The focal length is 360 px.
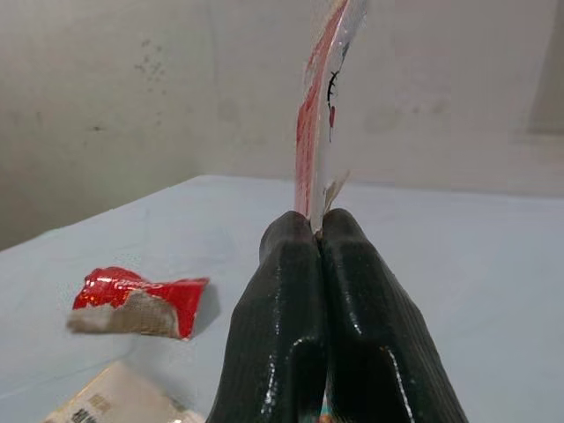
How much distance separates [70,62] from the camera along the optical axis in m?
0.925

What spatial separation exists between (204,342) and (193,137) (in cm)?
66.8

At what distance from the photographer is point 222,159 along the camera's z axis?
2.845ft

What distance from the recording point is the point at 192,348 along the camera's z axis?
0.280m

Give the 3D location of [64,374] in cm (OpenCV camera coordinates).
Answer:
(-15.8, 12.2, 25.9)

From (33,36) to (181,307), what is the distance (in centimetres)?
100.9

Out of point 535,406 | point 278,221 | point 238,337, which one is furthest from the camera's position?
point 535,406

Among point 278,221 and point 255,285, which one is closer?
point 255,285

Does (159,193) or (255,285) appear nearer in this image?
(255,285)

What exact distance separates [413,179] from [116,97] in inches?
29.83

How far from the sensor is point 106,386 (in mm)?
226

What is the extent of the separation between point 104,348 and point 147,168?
28.25 inches

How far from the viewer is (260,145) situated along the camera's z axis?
32.88 inches

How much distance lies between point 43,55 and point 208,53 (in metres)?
0.482

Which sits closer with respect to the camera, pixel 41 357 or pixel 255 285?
pixel 255 285

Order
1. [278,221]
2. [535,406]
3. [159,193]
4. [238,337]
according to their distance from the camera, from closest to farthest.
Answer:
[238,337], [278,221], [535,406], [159,193]

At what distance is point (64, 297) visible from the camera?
1.174 ft

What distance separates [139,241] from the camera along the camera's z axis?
0.493 meters

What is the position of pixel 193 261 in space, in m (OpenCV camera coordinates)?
(-0.106, 0.066, 0.429)

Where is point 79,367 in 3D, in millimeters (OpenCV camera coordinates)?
(-150, 120, 264)

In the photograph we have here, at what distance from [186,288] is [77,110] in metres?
0.861

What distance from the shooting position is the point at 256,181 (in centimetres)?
83.4

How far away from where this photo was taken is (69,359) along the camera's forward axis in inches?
10.79
